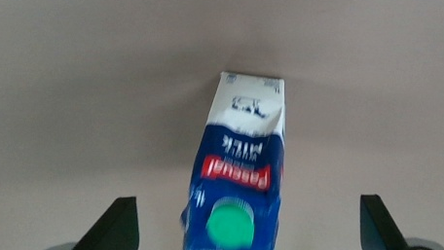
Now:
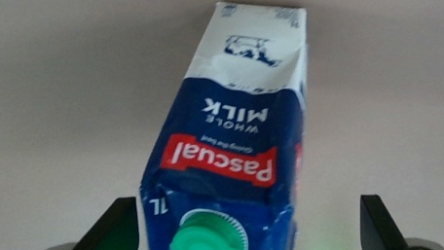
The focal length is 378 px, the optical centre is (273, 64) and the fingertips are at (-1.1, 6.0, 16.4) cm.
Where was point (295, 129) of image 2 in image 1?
[280, 158]
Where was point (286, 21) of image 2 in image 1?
[272, 88]
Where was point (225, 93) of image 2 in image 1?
[234, 135]
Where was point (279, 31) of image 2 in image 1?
[267, 94]
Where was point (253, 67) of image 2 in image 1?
[251, 118]
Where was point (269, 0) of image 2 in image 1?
[258, 72]
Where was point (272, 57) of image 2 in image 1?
[263, 112]
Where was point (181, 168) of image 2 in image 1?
[213, 178]
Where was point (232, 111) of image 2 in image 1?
[239, 146]
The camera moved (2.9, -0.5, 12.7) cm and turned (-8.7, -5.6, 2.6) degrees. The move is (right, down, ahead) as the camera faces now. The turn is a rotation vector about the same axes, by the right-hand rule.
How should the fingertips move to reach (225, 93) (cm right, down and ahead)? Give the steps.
Same point in image 1: (234, 135)
Lens distortion: small
Without the rotation = (234, 135) rotated by (8.7, 5.6, -2.6) degrees = (273, 77)
Disparity in x = 273 - 225 = 48 px
Pixels from centre = 273 - 273 = 0 px
Depth = (focal length * move right - pixels from centre * move ahead) / disparity = (378 * 2.9 - 0 * 12.7) / 48 = (1096.2 - 0) / 48 = 1096.2 / 48 = 22.8 cm
Right of the camera = (x - centre x) * depth / focal length = (225 - 273) * 22.8 / 378 = -2.9 cm
Down from the camera = (y - centre y) * depth / focal length = (93 - 64) * 22.8 / 378 = 1.7 cm
From the fingertips = (right, down, depth) - fingertips = (-2.9, 1.7, 22.8) - (-1.1, 6.0, 16.4) = (-1.8, -4.3, 6.4) cm
Between the fingers? no
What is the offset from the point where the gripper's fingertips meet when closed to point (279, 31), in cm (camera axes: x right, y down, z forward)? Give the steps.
Same point in image 1: (267, 94)
Lens distortion: small
Without the rotation = (267, 94) rotated by (8.7, 5.6, -2.6) degrees = (304, 36)
Disparity in x = 304 - 279 = 25 px
Pixels from centre = 304 - 273 = 31 px
Depth = (focal length * move right - pixels from centre * move ahead) / disparity = (378 * 2.9 - 31 * 12.7) / 25 = (1096.2 - 393.7) / 25 = 702.5 / 25 = 28.1 cm
Right of the camera = (x - centre x) * depth / focal length = (279 - 273) * 28.1 / 378 = 0.4 cm
Down from the camera = (y - centre y) * depth / focal length = (31 - 64) * 28.1 / 378 = -2.5 cm
From the fingertips = (right, down, depth) - fingertips = (0.4, -2.5, 28.1) - (-1.1, 6.0, 16.4) = (1.5, -8.5, 11.7) cm
Between the fingers? no
